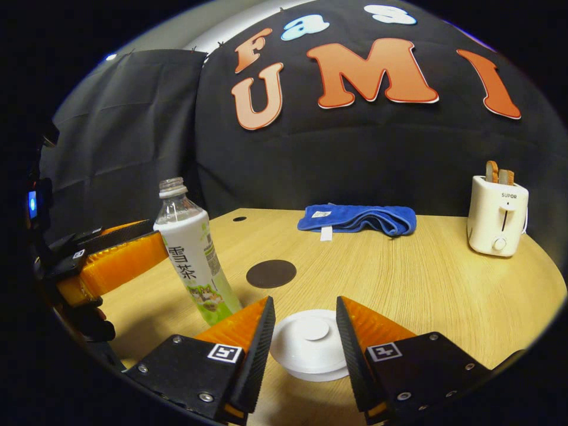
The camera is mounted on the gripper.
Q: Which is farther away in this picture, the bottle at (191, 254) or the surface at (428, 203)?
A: The surface at (428, 203).
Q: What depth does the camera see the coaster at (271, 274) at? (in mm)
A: 342 mm.
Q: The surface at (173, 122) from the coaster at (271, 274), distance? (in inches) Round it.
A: 39 in.
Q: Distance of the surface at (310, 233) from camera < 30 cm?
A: Nope.
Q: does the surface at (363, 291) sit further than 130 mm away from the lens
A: Yep.
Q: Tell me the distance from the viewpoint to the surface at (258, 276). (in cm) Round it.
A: 34 cm.
